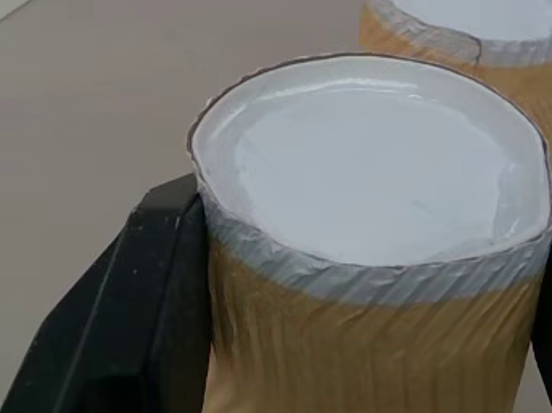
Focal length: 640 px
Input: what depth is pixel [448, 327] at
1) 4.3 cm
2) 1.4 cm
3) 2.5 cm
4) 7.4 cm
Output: 4) 7.4 cm
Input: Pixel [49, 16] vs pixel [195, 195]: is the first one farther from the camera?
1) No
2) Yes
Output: 2) Yes
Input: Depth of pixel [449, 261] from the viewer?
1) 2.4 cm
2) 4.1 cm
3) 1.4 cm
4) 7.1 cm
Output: 4) 7.1 cm
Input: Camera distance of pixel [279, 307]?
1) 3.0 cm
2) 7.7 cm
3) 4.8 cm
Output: 2) 7.7 cm
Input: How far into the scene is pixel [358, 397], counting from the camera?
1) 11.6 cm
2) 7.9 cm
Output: 2) 7.9 cm
